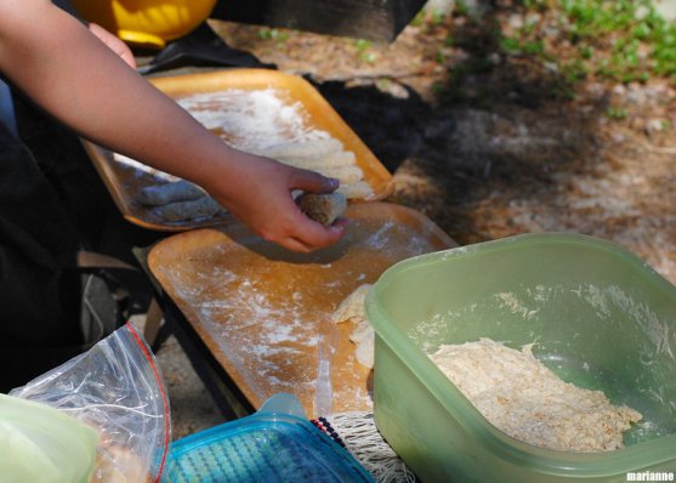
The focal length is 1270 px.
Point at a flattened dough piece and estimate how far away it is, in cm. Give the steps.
Location: (361, 324)
Edge pixels: (352, 291), (369, 368)
Apparent span = √((369 - 352)² + (368 - 291)²) = 79 px
Real span ≈ 8.0 cm
Depth = focal length × real span / apparent span = 1270 × 8.0 / 79 = 128.6 cm
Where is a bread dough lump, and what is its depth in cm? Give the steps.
Location: (534, 399)
Edge pixels: (435, 353), (621, 441)
Apparent span = √((621 - 435)² + (441 - 353)²) = 206 px
Real span ≈ 18.0 cm
Depth = focal length × real span / apparent span = 1270 × 18.0 / 206 = 111.0 cm
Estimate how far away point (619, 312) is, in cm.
116.1
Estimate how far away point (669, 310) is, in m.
1.110
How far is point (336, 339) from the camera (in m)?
1.289
